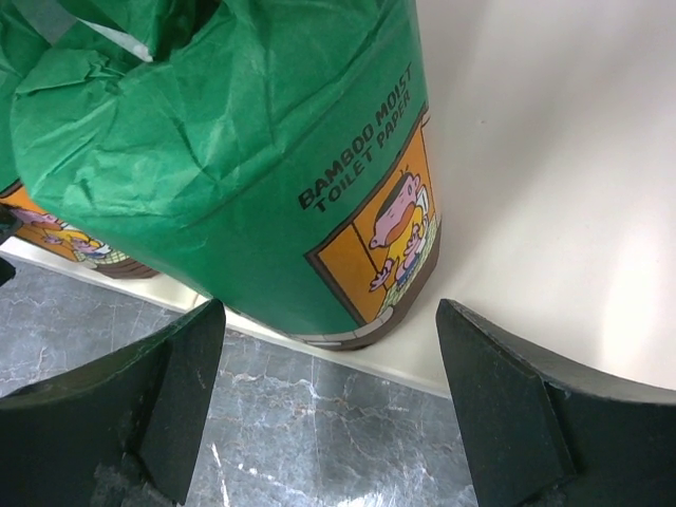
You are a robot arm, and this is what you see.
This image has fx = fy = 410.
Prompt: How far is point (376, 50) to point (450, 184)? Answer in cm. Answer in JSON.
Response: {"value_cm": 11.2}

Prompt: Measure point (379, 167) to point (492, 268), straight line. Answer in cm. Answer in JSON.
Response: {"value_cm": 8.8}

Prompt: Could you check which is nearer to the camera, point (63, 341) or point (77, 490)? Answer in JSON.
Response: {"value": "point (77, 490)"}

